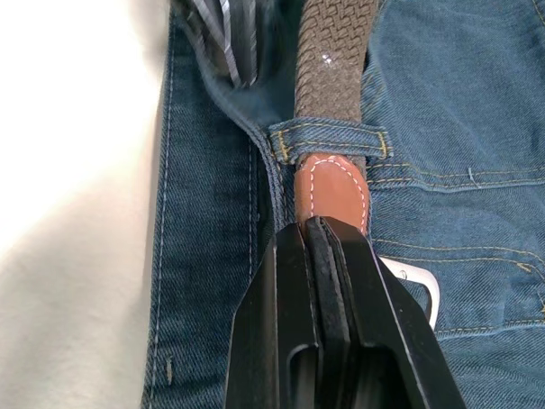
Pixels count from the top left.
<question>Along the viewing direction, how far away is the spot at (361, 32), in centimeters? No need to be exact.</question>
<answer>13 cm.</answer>
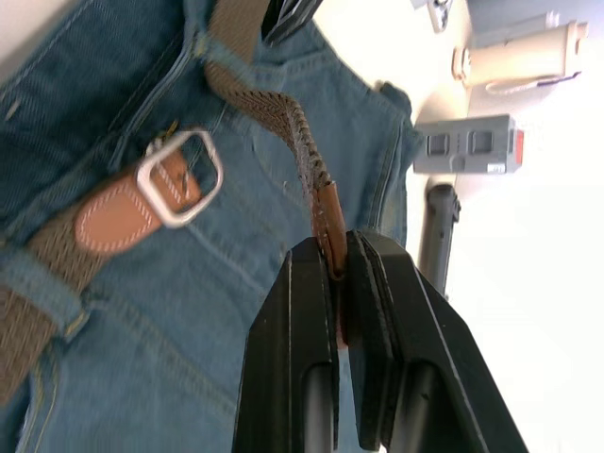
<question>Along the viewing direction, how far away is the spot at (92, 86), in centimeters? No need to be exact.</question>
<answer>16 cm.</answer>
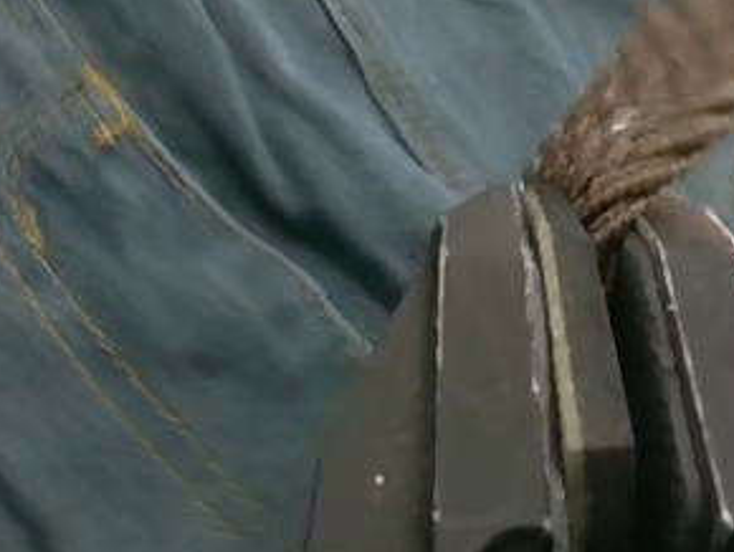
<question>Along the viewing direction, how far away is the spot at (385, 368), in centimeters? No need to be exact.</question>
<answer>7 cm.</answer>
